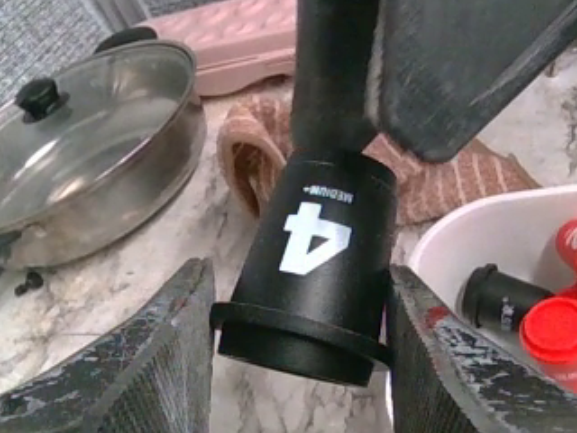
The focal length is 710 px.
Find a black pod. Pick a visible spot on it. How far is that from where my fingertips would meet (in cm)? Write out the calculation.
Where the fingertips would meet: at (283, 279), depth ≈ 15.0 cm
Black pod: at (303, 309), depth ≈ 12.5 cm
Ahead = object depth − fingertip depth = 12.5 − 15.0 = -2.5 cm
Right of the fingertips ≈ 0.5 cm
Down from the fingertips ≈ 0.2 cm
Straight-line distance = √(ahead² + right² + down²) = √((-2.5)² + 0.5² + 0.2²) = 2.6 cm
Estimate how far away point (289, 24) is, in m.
0.671
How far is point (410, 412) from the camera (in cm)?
11.6
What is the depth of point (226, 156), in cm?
45.9
